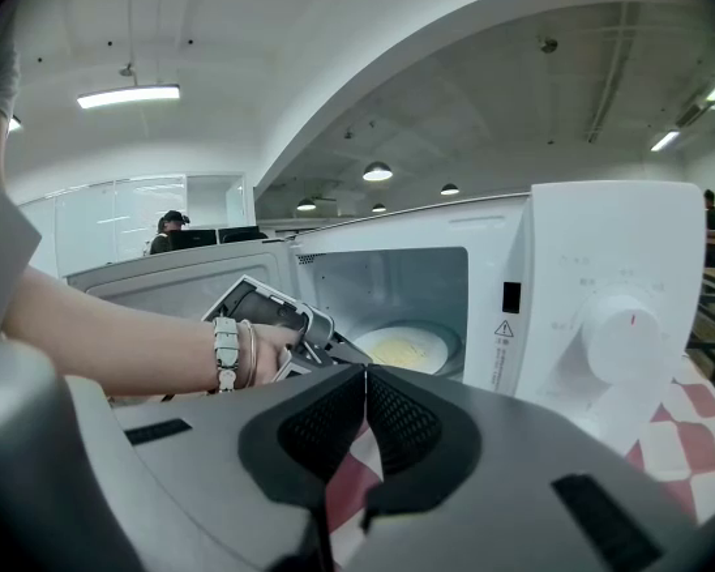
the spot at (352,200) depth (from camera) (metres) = 5.714
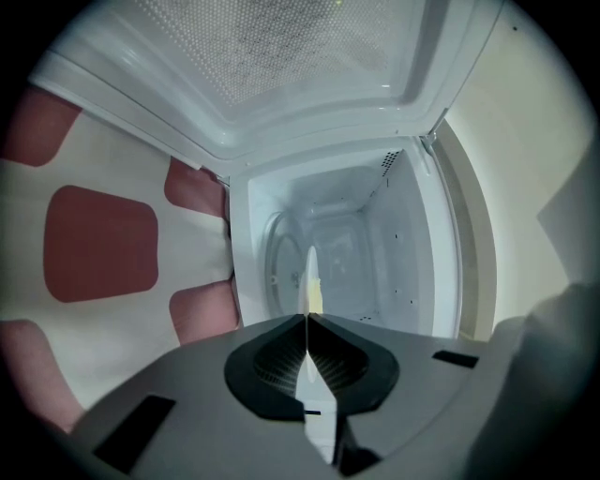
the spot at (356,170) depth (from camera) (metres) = 0.169
